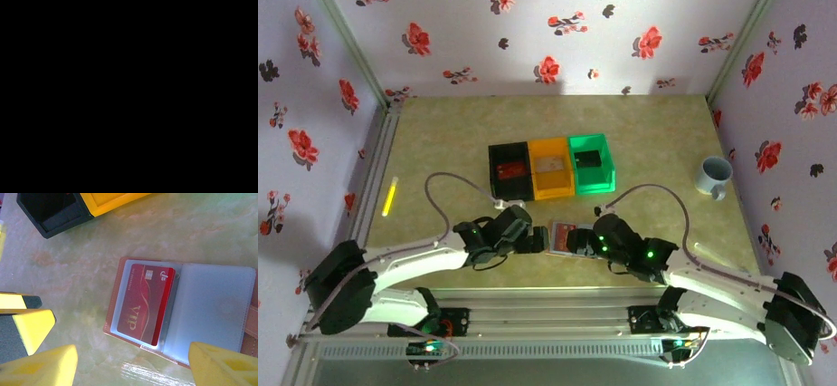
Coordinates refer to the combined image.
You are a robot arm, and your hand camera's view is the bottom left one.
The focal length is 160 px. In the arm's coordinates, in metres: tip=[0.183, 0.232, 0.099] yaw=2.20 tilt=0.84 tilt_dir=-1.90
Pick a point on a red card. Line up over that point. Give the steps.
Red card: at (147, 302)
Spot straight below the gripper: (173, 339)
Offset right in the image ≈ -0.027 m
Offset up in the image ≈ 0.039 m
Image right, in the arm's axes = (cos(yaw), sin(yaw)) = (cos(2.20), sin(2.20)) = (-0.589, 0.808)
Image up, in the arm's axes = (-sin(yaw), cos(yaw)) = (-0.808, -0.589)
Move = offset right × image right + offset up × image up = -0.027 × (-0.589, 0.808) + 0.039 × (-0.808, -0.589) = (-0.016, -0.045) m
Goal = tip + move = (0.183, 0.232) + (-0.016, -0.045) = (0.167, 0.187) m
Distance to move = √((-0.016)² + (-0.045)²) = 0.048 m
Already lined up (within 0.02 m)? 0.048 ≥ 0.02, so no
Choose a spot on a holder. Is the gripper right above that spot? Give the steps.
Holder: at (209, 306)
Spot straight below the gripper: (173, 339)
Offset right in the image ≈ 0.035 m
Offset up in the image ≈ 0.030 m
Image right, in the arm's axes = (cos(yaw), sin(yaw)) = (cos(2.20), sin(2.20)) = (-0.589, 0.808)
Image up, in the arm's axes = (-sin(yaw), cos(yaw)) = (-0.808, -0.589)
Move = offset right × image right + offset up × image up = 0.035 × (-0.589, 0.808) + 0.030 × (-0.808, -0.589) = (-0.045, 0.011) m
Goal = tip + move = (0.183, 0.232) + (-0.045, 0.011) = (0.138, 0.243) m
Distance to move = √((-0.045)² + 0.011²) = 0.046 m
Lined up (within 0.02 m)? 0.046 ≥ 0.02, so no
